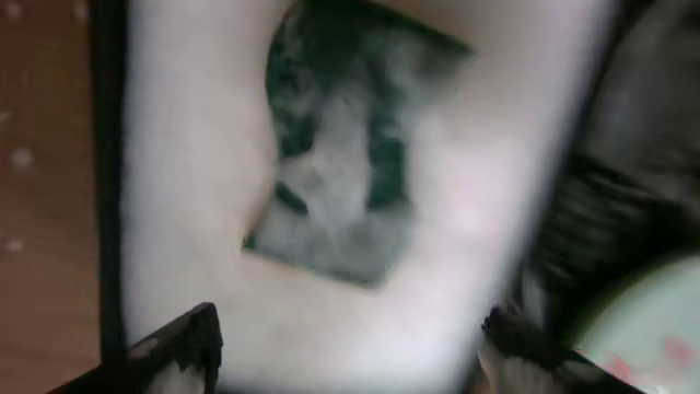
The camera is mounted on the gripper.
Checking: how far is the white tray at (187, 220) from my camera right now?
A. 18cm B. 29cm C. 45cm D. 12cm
A

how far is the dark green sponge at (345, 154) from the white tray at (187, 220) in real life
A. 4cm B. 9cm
B

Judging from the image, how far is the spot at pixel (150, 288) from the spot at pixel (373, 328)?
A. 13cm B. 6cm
A

